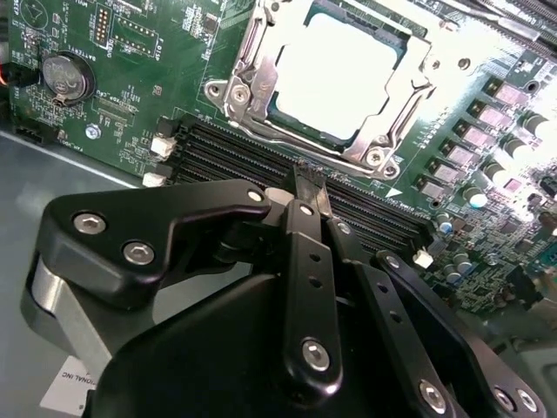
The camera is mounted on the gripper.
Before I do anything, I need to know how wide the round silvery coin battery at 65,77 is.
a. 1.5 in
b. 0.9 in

b

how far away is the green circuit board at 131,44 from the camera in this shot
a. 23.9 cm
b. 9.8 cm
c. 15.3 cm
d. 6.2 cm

c

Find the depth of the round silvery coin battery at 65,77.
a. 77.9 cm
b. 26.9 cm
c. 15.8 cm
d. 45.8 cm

c

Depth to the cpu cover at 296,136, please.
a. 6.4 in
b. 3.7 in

a

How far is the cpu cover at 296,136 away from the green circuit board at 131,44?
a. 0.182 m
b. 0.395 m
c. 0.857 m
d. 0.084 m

d

